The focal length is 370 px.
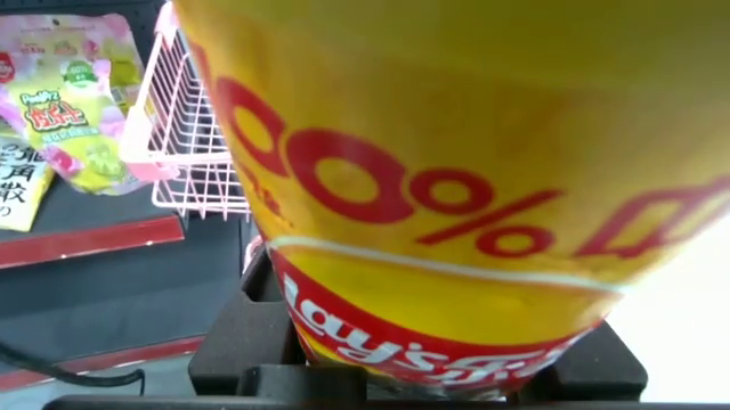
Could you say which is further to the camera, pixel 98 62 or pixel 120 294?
pixel 120 294

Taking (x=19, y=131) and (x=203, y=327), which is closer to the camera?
(x=19, y=131)

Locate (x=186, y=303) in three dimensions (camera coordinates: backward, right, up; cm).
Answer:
(-90.3, -42.4, -23.7)

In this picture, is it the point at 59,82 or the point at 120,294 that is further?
the point at 120,294

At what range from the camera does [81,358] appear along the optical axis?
832mm

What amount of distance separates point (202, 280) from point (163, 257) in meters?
0.127

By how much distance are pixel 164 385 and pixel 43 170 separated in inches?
22.66

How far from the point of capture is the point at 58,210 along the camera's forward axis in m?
0.567

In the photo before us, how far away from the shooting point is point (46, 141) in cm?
51.7

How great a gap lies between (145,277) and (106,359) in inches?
7.63

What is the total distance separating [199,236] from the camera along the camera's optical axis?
99.1cm

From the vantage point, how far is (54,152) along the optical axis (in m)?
0.527

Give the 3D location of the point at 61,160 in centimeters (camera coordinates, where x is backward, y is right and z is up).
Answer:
(-53.5, -43.1, 6.6)

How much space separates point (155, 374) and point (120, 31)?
0.766 metres

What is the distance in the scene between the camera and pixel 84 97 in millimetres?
475

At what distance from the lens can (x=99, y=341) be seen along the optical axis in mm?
850

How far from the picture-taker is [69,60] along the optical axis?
18.43 inches
